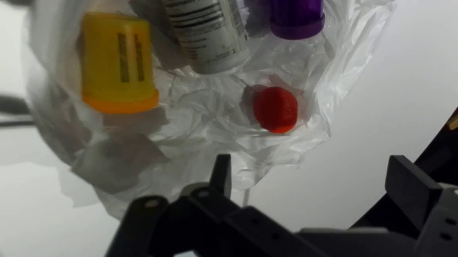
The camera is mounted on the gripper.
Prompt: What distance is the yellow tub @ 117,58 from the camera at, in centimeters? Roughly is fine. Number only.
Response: 18

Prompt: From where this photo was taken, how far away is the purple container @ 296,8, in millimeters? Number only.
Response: 225

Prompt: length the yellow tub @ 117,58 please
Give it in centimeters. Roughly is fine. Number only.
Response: 6

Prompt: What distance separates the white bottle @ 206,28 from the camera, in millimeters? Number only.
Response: 183

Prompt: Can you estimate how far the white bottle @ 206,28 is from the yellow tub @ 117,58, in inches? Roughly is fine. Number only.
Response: 2

